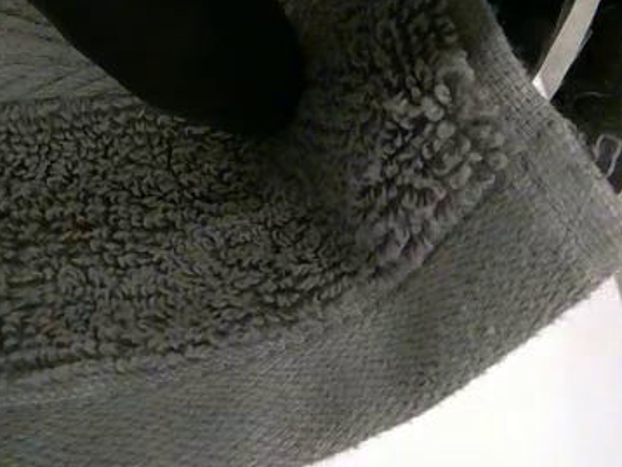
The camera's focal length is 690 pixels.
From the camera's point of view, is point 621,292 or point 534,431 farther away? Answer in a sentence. The more distant is point 621,292.
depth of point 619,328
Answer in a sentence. I'd say 48.5 cm.
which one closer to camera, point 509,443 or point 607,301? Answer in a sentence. Point 509,443 is closest.
